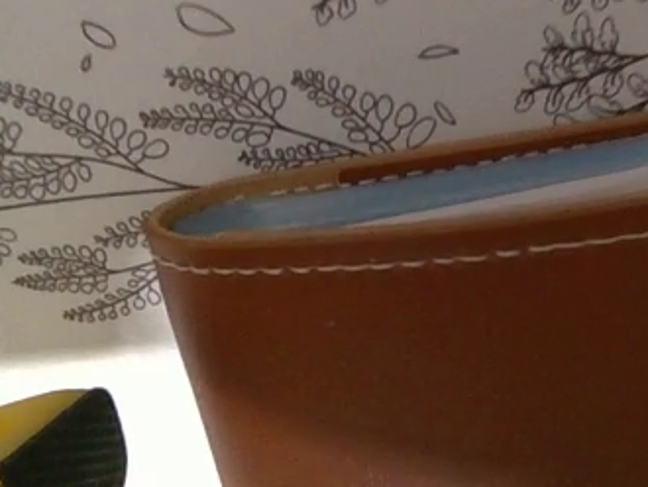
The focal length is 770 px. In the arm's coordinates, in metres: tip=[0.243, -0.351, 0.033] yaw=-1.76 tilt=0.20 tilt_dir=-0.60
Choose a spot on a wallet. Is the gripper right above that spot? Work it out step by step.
Wallet: pixel (491, 368)
Going straight down, the gripper lands at: (441, 422)
Offset right in the picture ≈ 0.004 m
Offset up in the picture ≈ 0.015 m
Picture right, in the arm's axes = (cos(yaw), sin(yaw)) = (cos(-1.76), sin(-1.76)) = (-0.188, -0.982)
Picture up, in the arm's axes = (-sin(yaw), cos(yaw)) = (0.982, -0.188)
Move = offset right · picture right + offset up · picture up = 0.004 · (-0.188, -0.982) + 0.015 · (0.982, -0.188) = (0.014, -0.007) m
Goal = tip + move = (0.243, -0.351) + (0.014, -0.007) = (0.257, -0.358) m
Length of the move = √(0.014² + (-0.007)²) = 0.016 m
Lined up (within 0.02 m)? 0.016 < 0.02, so yes
